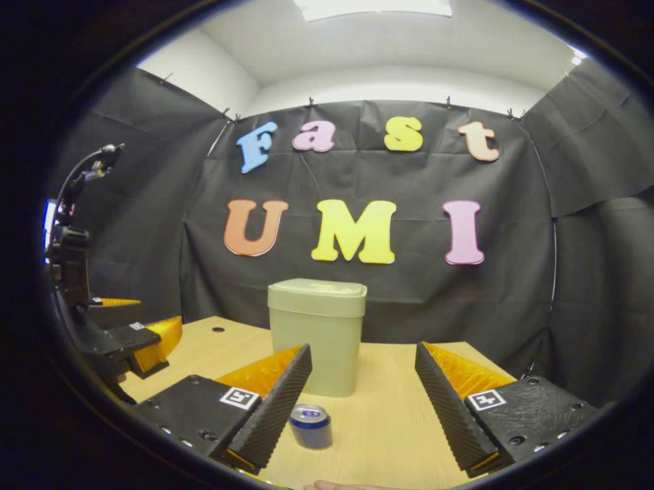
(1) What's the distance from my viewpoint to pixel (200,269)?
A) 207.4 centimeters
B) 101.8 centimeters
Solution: B
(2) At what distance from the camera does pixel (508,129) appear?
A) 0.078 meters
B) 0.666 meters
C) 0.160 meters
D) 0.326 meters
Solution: B
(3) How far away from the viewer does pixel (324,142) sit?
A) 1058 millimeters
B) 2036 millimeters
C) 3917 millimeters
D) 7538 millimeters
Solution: A
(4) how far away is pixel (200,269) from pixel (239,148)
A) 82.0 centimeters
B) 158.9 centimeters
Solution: A
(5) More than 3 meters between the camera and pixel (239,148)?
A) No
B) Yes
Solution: A
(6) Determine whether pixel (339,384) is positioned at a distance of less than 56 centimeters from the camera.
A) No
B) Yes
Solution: B
